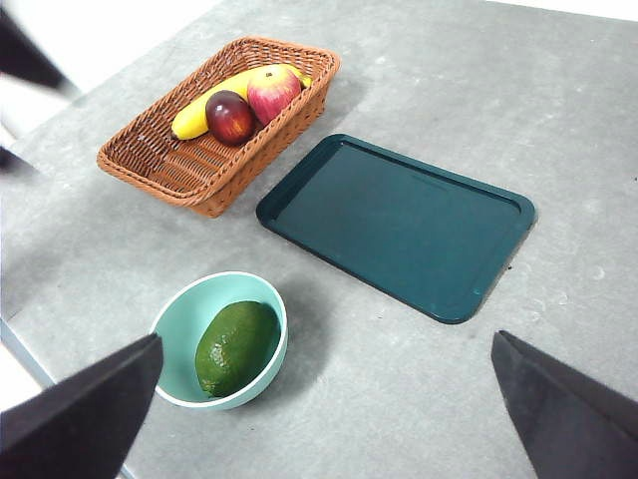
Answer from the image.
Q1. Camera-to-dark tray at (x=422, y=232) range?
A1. ~45.5 cm.

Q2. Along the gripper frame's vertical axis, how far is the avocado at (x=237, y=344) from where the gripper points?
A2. Down 14.1 cm.

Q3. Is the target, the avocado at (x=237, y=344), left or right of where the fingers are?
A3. Left.

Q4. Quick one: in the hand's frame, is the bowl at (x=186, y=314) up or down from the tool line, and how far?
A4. Down 14.0 cm.

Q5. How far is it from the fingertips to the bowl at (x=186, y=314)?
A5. ~31.3 cm.

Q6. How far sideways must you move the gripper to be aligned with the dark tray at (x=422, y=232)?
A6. Right 9.6 cm.

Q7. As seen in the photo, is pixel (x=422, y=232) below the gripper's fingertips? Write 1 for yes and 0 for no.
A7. 0.

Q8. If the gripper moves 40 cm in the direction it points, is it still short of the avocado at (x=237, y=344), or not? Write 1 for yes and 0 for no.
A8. 0

